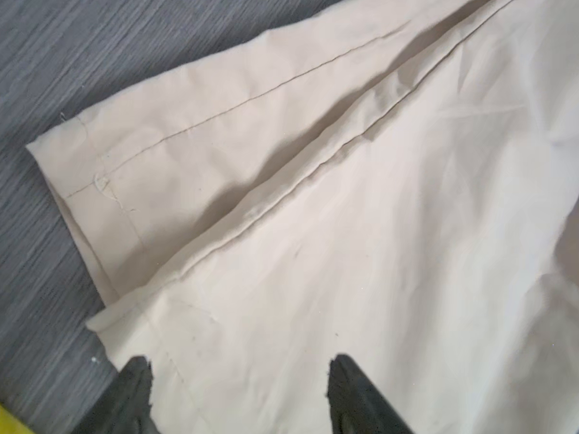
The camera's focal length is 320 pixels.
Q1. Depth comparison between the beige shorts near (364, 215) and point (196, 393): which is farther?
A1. the beige shorts near (364, 215)

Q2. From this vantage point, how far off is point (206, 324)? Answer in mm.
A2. about 165 mm

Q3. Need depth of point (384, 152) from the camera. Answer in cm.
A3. about 21.4 cm

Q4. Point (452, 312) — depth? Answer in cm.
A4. about 23.3 cm

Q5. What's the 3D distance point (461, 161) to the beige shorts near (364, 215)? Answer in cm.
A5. about 8.0 cm

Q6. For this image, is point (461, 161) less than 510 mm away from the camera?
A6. yep

